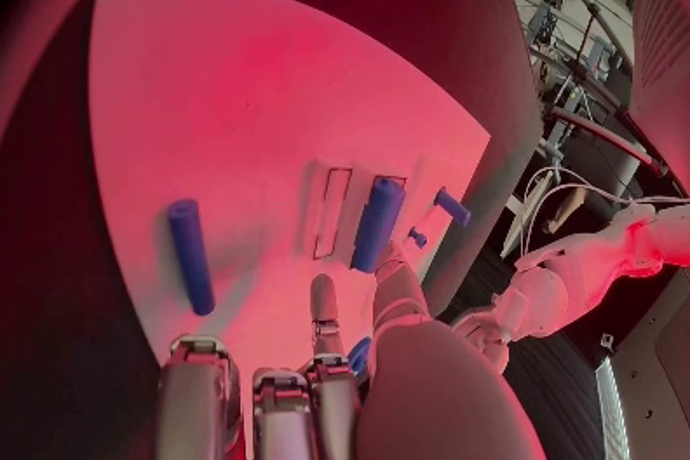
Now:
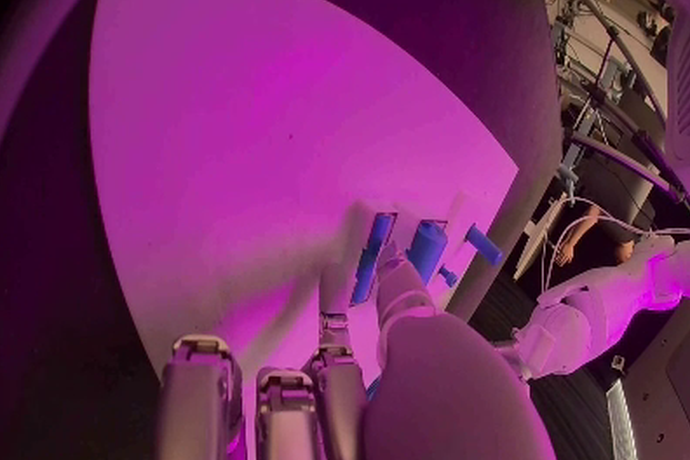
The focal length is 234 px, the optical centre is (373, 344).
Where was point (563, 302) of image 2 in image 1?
[540, 265]
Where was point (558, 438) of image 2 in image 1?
[546, 412]
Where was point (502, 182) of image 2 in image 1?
[473, 149]
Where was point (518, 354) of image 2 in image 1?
[495, 318]
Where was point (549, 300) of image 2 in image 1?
[527, 264]
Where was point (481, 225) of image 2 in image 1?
[453, 191]
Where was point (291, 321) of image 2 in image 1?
[261, 274]
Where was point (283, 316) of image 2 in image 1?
[252, 268]
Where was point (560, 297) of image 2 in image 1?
[537, 260]
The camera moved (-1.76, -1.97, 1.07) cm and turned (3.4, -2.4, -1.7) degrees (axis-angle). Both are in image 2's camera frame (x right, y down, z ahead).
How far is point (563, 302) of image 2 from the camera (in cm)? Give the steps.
In image 1: (540, 265)
Lens distortion: too large to triangulate
Estimated depth ≈ 29.9 cm
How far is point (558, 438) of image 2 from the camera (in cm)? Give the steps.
In image 1: (546, 412)
Lens distortion: too large to triangulate
Estimated depth ≈ 132.8 cm
